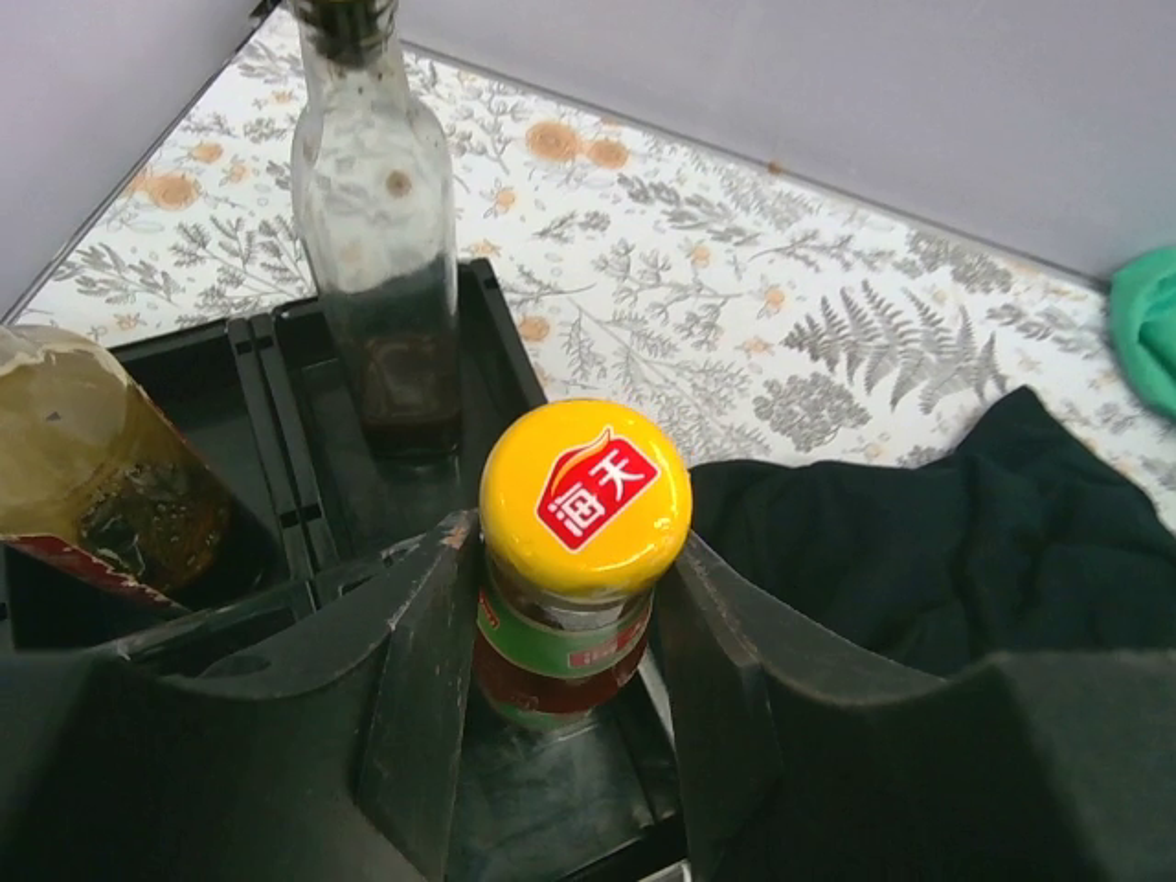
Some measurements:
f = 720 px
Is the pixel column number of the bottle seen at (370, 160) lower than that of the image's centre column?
yes

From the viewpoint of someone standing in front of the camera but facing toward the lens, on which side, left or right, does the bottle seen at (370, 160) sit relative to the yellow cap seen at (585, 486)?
right

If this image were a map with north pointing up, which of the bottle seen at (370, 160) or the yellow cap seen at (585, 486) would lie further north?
the bottle

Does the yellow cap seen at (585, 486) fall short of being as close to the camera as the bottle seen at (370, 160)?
no

